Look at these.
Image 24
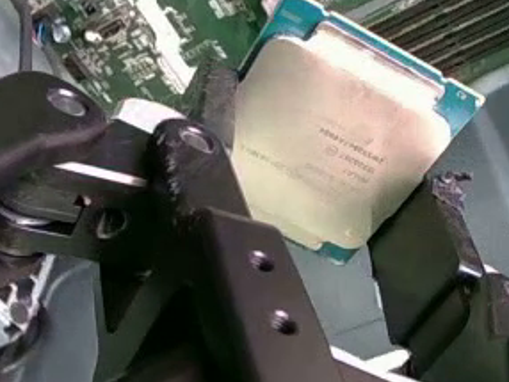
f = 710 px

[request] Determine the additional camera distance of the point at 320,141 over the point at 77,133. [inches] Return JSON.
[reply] {"estimate_in": 1.7}
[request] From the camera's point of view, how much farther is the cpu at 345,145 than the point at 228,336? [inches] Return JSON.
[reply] {"estimate_in": 2.7}
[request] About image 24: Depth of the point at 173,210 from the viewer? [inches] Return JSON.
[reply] {"estimate_in": 3.8}
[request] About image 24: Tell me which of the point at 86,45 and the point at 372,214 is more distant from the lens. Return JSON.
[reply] {"estimate": "point at 86,45"}
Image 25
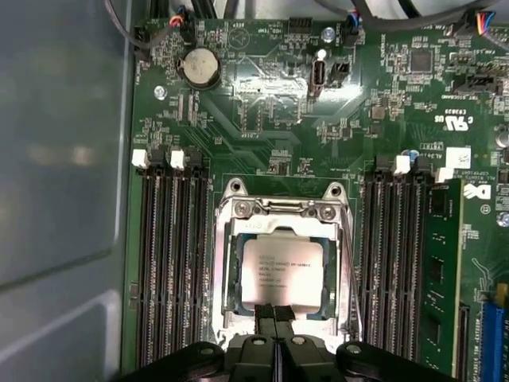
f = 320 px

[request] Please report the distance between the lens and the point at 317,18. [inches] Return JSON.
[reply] {"estimate_in": 7.5}
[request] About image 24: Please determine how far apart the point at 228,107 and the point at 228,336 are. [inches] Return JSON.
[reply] {"estimate_in": 2.4}
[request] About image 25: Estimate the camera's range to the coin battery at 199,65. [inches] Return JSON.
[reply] {"estimate_in": 6.9}
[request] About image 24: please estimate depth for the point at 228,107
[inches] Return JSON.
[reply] {"estimate_in": 5.0}
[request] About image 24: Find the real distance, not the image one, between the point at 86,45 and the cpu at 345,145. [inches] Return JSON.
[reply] {"estimate_in": 8.4}
